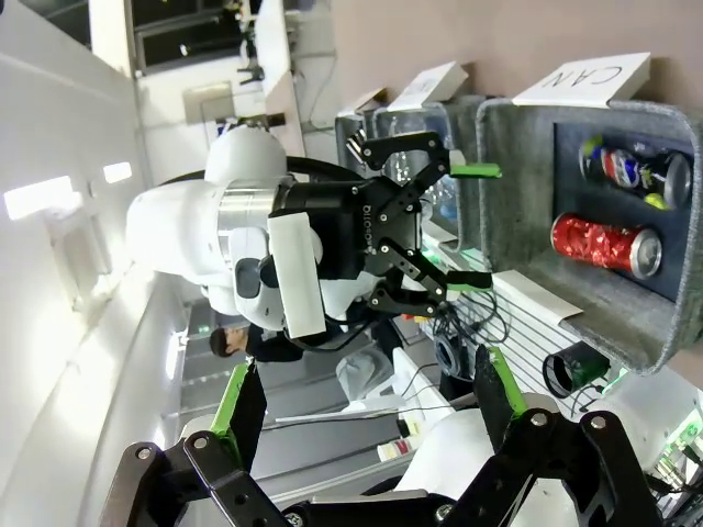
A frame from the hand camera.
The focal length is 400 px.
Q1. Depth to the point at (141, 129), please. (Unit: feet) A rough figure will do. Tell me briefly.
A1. The depth is 15 feet.

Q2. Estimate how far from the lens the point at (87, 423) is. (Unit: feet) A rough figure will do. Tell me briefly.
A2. It's about 6 feet away.

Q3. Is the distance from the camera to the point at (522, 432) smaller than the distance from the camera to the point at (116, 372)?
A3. Yep.

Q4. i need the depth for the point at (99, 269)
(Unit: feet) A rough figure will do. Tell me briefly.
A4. Estimated at 9 feet.

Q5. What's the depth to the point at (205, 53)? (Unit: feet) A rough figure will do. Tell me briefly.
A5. About 14 feet.

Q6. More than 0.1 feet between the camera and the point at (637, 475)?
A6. Yep.

